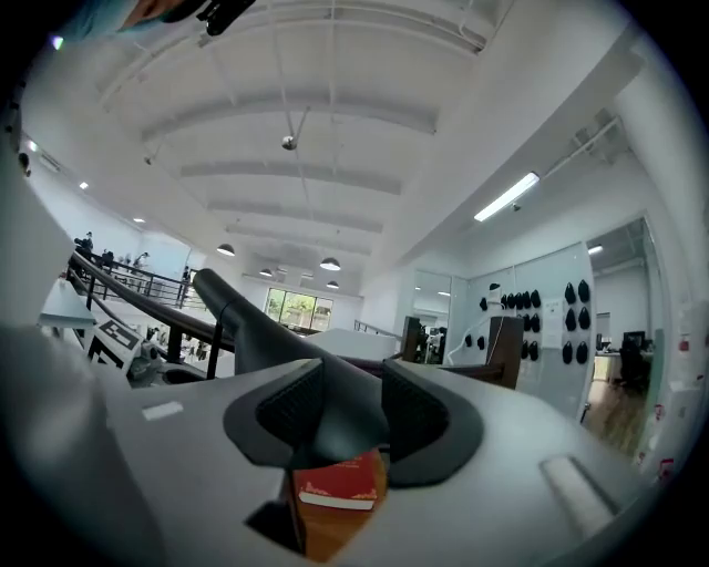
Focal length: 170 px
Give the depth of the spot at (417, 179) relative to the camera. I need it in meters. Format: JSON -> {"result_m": 2.42}
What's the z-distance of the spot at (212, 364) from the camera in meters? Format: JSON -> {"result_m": 0.19}
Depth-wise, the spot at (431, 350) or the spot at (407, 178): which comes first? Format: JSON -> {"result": "spot at (407, 178)"}
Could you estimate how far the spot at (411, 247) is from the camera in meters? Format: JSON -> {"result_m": 2.24}
